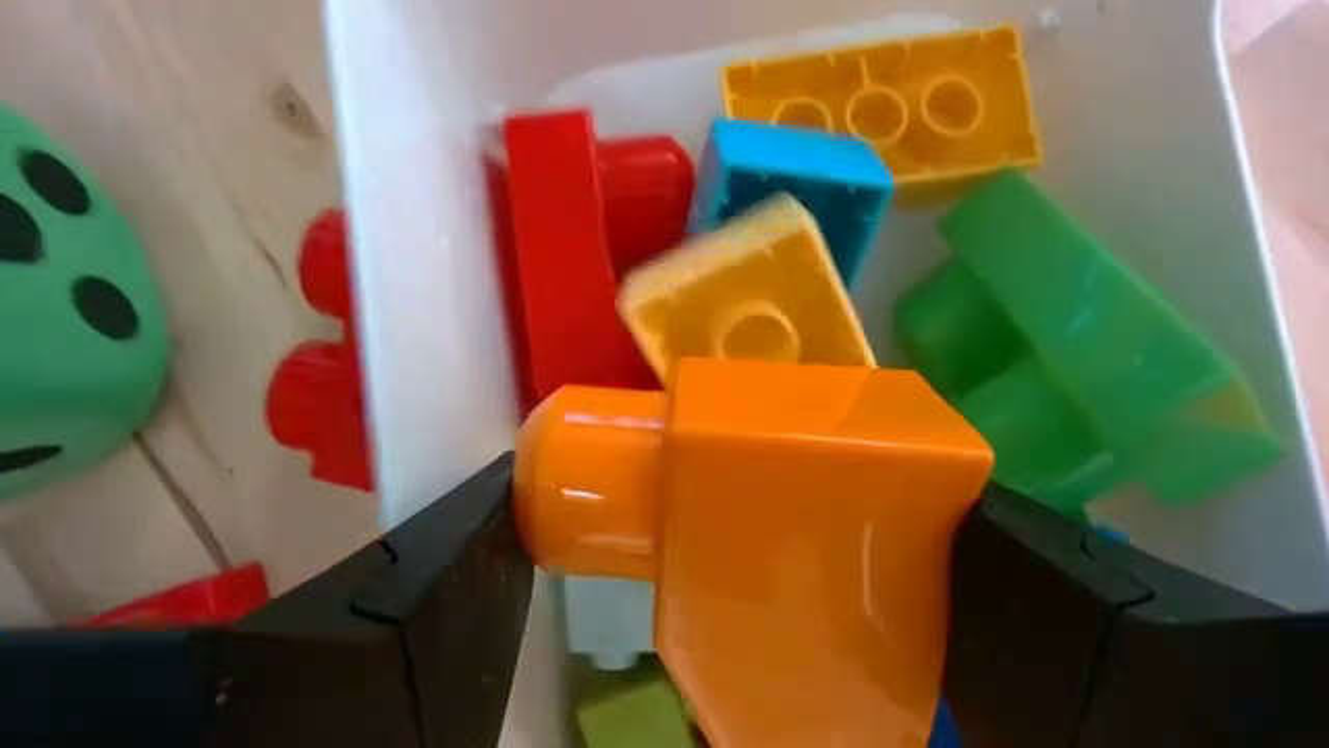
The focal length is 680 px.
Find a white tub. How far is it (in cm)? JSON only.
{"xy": [543, 69], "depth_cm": 17.3}
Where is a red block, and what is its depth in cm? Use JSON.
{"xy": [219, 599], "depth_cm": 15.4}
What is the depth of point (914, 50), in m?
0.145
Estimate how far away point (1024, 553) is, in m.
0.071
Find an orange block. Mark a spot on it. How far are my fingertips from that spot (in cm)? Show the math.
Where the fingertips would meet: at (726, 489), depth: about 10.9 cm
Orange block: at (769, 489), depth: about 8.1 cm
Ahead = object depth - fingertip depth = 8.1 - 10.9 = -2.8 cm
Right of the fingertips: about 0.2 cm
Down from the fingertips: about -0.5 cm
Total distance = sqrt(ahead^2 + right^2 + down^2) = sqrt((-2.8)^2 + 0.2^2 + (-0.5)^2) = 2.9 cm
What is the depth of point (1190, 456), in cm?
11.4
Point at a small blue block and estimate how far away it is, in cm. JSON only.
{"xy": [763, 158], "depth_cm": 11.8}
